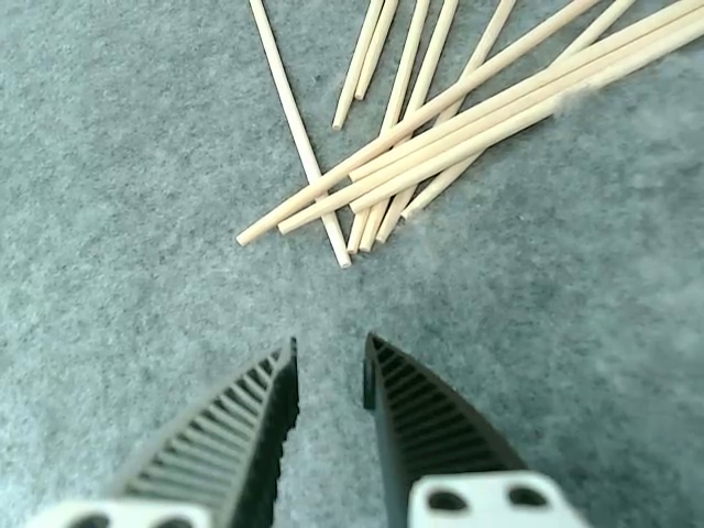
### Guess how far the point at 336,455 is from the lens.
138 millimeters

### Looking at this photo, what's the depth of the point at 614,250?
140 millimeters

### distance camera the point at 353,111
177 millimeters

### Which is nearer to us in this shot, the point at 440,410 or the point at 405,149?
The point at 440,410

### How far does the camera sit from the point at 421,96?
167 millimeters

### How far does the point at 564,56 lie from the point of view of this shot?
159 millimeters

